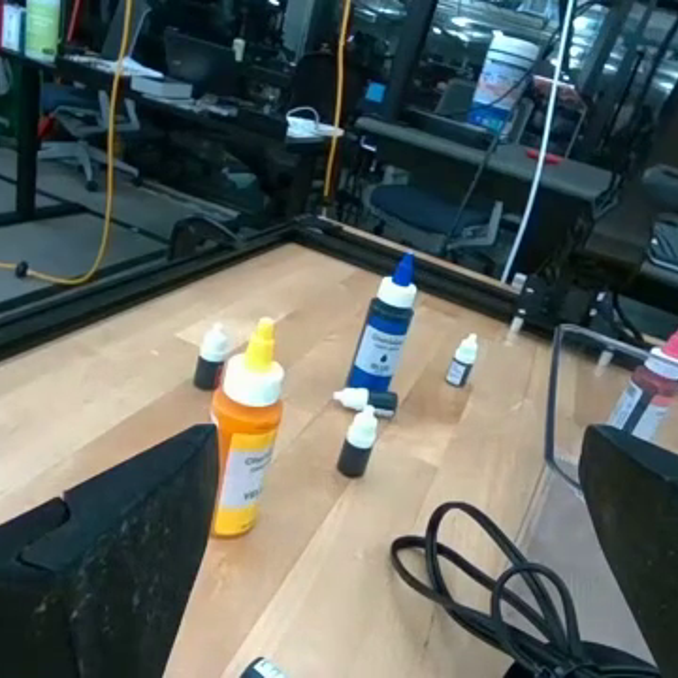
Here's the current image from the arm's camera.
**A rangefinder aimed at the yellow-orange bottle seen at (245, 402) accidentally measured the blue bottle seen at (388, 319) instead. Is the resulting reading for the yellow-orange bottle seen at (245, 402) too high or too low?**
too high

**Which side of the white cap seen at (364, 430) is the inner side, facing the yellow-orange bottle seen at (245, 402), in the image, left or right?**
left

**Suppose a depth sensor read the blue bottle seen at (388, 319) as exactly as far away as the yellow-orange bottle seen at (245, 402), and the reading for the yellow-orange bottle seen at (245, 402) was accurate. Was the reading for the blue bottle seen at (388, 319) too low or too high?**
too low

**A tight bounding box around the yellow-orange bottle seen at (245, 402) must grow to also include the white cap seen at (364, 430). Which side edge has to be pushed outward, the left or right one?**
right

